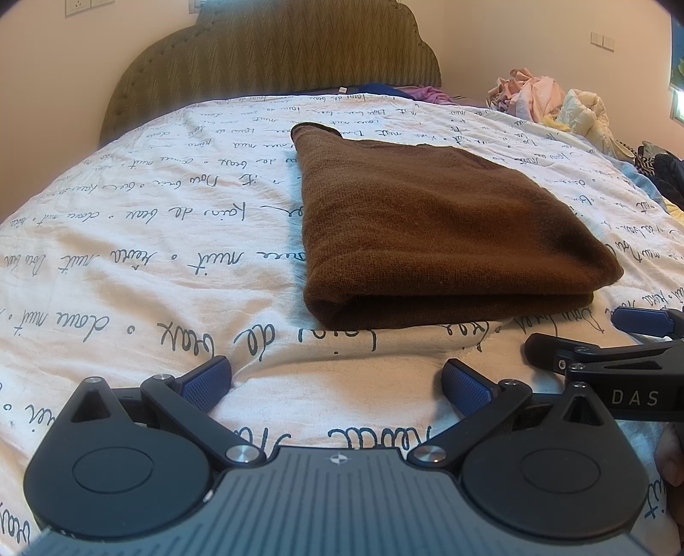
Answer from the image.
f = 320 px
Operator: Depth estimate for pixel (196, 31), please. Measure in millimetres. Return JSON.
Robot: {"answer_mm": 747}
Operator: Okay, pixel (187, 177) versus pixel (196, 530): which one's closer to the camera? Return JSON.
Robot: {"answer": "pixel (196, 530)"}
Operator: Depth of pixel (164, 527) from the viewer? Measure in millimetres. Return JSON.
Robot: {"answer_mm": 37}
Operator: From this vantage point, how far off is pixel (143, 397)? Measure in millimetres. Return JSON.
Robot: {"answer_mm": 79}
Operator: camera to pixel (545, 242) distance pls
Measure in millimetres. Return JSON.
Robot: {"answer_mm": 180}
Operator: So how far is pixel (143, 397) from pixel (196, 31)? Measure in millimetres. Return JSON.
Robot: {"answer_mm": 1204}
